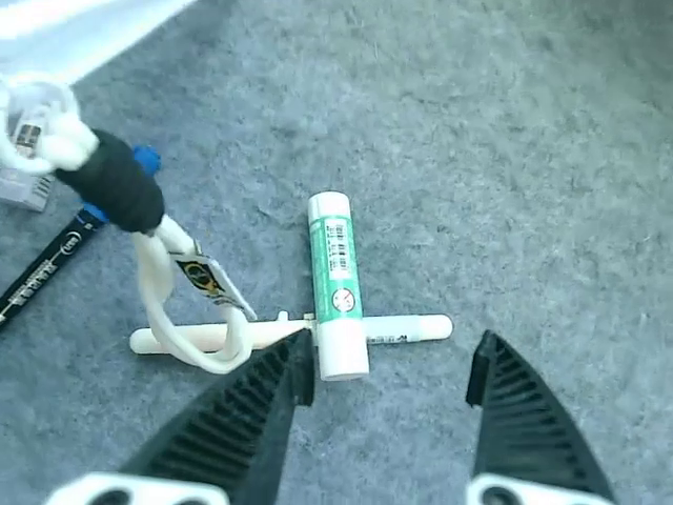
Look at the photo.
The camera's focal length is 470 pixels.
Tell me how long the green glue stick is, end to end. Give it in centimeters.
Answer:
about 8.1 cm
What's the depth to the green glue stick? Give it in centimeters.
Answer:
about 19.3 cm
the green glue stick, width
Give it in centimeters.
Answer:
about 1.9 cm
